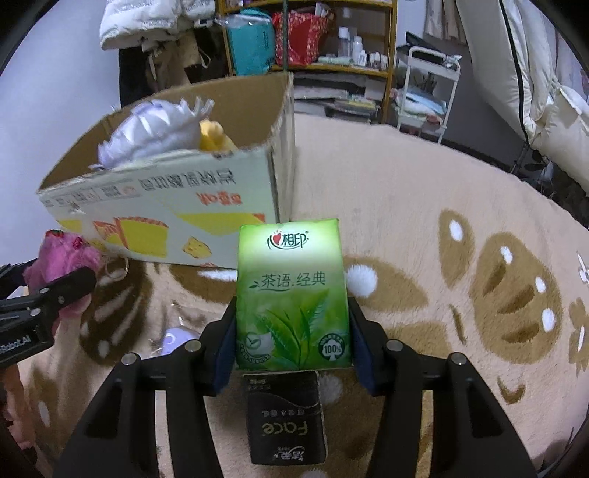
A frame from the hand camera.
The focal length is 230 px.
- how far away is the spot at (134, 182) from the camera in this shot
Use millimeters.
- 100 mm
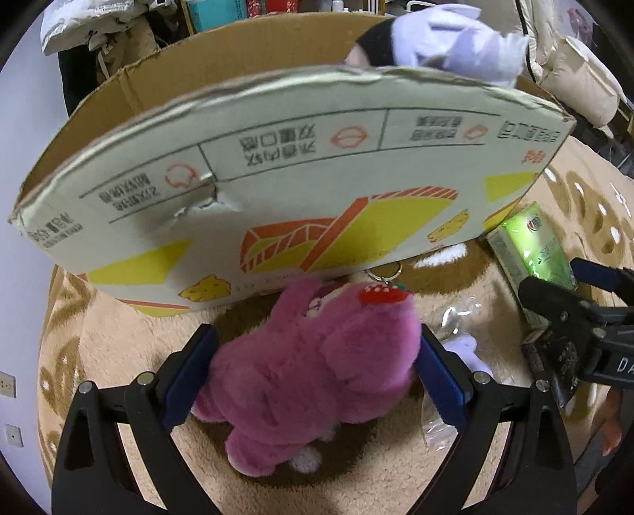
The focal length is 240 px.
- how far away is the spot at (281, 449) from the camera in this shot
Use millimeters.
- 79 mm
